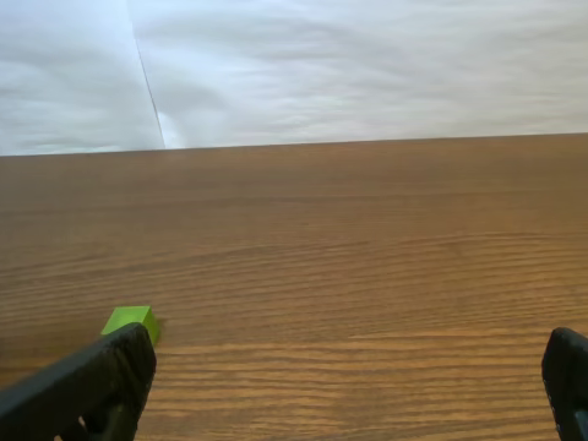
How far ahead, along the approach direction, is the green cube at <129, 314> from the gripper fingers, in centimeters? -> 15.9 cm
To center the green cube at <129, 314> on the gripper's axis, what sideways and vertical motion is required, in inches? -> 6.6 in left, 5.1 in down
